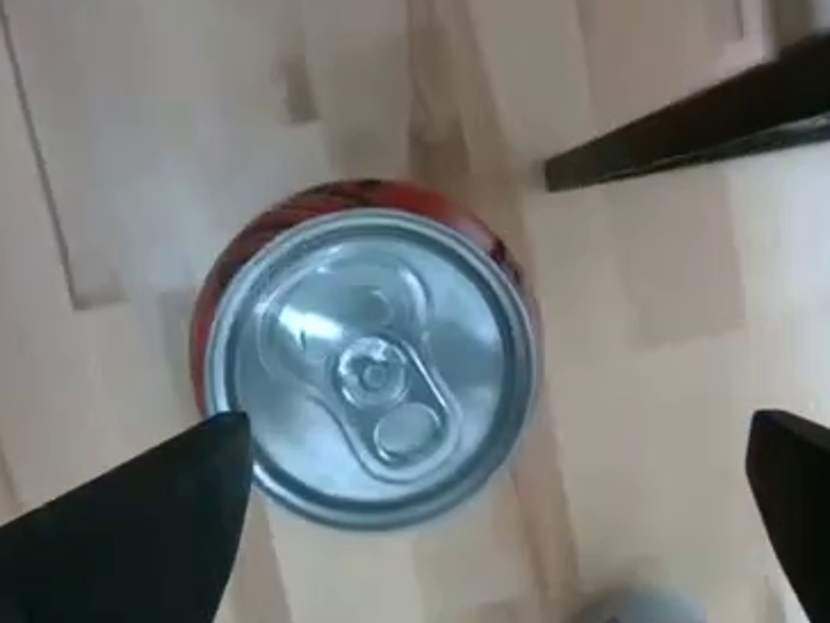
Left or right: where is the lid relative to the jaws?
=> Left.
